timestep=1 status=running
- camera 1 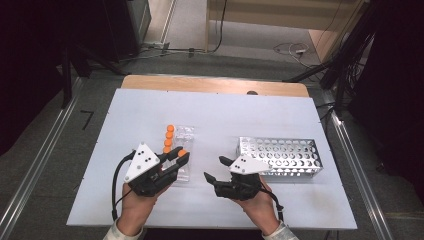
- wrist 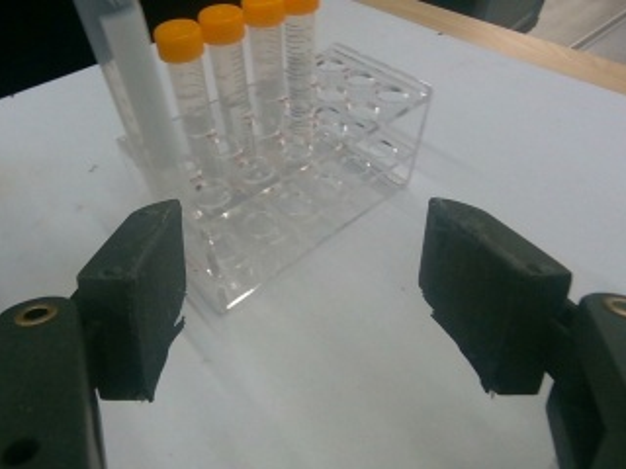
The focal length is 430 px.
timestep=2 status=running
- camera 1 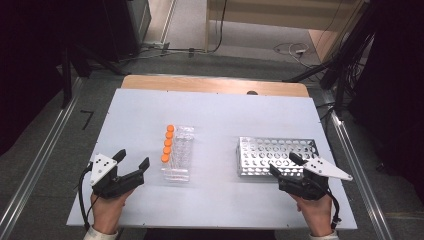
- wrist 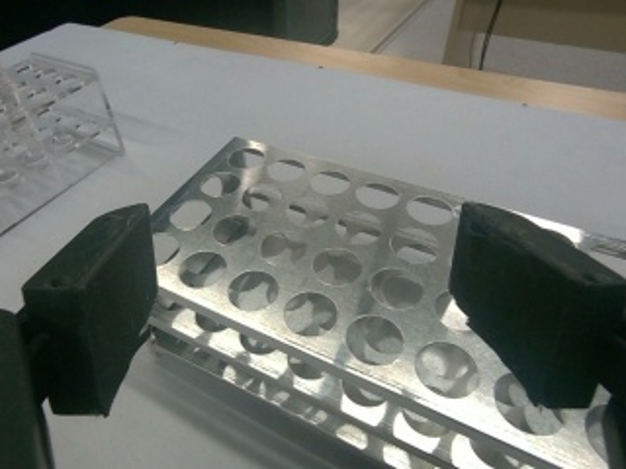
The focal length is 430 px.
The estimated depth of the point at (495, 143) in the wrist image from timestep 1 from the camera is 32.9 centimeters.
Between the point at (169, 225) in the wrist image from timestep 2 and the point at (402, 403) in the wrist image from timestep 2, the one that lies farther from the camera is the point at (169, 225) in the wrist image from timestep 2.
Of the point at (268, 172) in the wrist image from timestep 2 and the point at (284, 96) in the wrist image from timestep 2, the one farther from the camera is the point at (284, 96) in the wrist image from timestep 2.
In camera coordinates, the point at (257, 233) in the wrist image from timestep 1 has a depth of 21.7 centimeters.
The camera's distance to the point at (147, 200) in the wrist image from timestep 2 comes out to 30.5 centimeters.
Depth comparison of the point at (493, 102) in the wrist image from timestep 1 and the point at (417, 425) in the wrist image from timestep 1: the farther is the point at (493, 102) in the wrist image from timestep 1.
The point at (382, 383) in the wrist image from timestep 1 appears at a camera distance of 20.5 centimeters.
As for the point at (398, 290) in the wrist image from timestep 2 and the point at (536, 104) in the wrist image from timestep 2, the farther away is the point at (536, 104) in the wrist image from timestep 2.
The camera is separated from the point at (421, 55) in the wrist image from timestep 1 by 41.8 centimeters.
